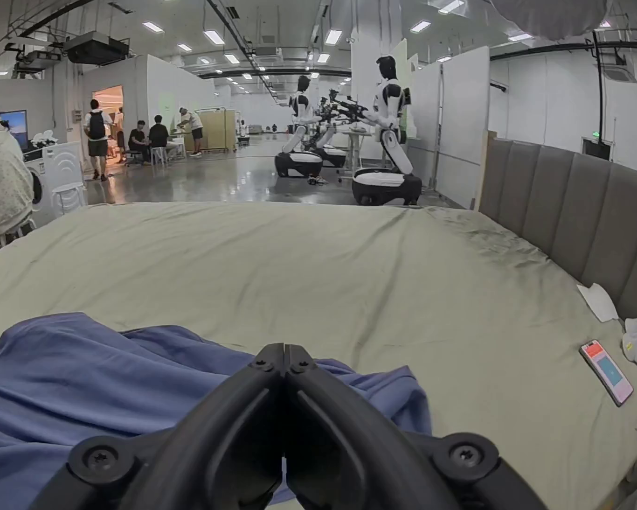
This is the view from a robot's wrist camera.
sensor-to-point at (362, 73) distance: 514 centimetres
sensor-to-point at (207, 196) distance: 307 centimetres
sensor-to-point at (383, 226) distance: 87 centimetres
